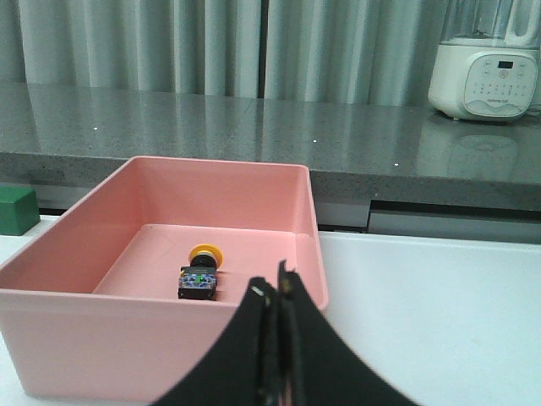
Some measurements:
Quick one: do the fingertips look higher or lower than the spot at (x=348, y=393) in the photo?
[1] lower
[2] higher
[2] higher
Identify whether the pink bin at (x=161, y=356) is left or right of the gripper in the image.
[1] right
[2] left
[2] left
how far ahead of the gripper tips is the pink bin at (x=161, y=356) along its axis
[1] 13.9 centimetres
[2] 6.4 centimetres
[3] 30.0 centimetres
[1] 13.9 centimetres
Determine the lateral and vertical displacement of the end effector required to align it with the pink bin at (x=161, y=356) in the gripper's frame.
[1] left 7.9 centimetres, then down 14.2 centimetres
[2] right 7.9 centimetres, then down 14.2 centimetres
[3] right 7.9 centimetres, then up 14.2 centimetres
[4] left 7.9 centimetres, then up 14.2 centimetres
[1] left 7.9 centimetres, then down 14.2 centimetres
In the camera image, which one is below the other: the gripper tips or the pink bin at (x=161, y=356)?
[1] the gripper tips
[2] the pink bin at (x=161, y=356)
[2] the pink bin at (x=161, y=356)
